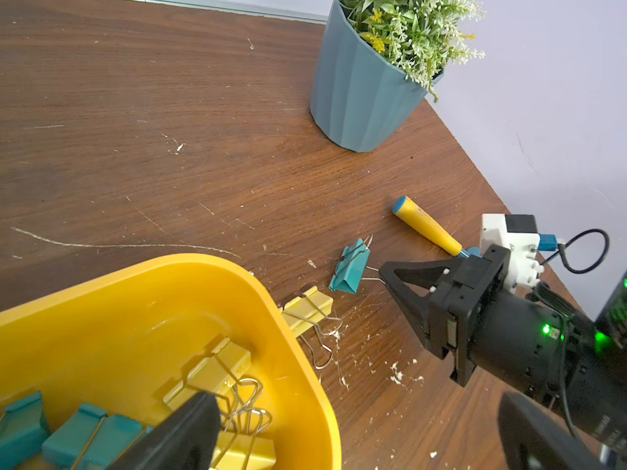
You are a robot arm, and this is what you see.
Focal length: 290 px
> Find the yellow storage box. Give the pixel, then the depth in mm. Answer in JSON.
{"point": [163, 274], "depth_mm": 168}
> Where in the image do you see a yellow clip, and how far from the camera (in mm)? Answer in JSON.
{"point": [307, 308], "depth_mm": 247}
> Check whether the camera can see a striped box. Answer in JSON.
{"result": false}
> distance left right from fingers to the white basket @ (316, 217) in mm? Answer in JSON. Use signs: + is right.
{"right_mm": null}
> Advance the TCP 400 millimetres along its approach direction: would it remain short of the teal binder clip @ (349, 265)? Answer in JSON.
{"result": false}
